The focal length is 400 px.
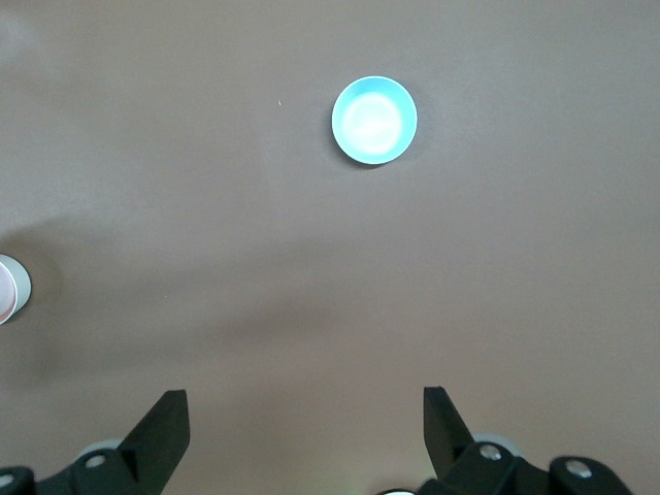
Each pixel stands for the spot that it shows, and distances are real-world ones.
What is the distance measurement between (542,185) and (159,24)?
0.623 m

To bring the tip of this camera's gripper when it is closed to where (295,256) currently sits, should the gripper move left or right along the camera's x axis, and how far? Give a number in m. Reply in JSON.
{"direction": "left", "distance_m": 0.048}

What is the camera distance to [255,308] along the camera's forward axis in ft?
2.125

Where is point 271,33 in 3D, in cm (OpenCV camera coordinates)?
(-8.9, -31.6, 58.1)

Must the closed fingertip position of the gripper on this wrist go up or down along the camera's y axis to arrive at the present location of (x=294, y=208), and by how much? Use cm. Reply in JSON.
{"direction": "up", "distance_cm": 12.2}

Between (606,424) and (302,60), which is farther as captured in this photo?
(606,424)

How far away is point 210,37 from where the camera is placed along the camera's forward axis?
22.93 inches

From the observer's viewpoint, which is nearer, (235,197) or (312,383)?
(235,197)

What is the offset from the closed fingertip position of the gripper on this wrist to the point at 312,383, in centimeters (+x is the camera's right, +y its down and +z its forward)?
(-2.2, 16.4, 50.3)

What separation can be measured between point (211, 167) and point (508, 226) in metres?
0.469

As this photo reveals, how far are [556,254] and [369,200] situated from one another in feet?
1.007

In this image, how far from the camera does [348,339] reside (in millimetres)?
653

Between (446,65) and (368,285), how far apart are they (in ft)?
1.148

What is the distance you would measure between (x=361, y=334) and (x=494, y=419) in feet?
0.894

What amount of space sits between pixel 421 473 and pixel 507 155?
0.553 meters

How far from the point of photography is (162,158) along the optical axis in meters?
0.612

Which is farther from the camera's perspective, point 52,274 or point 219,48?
point 52,274

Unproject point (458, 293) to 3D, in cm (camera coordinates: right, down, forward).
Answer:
(20.1, 7.1, 63.8)

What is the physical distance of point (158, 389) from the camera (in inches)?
26.51

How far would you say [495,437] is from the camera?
676 millimetres

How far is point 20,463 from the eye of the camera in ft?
2.289

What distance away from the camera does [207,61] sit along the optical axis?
588 mm

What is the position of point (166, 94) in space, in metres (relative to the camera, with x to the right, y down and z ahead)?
(-0.250, -0.233, 0.596)

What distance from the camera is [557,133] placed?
0.596 meters

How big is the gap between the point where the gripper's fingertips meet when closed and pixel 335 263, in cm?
47.1
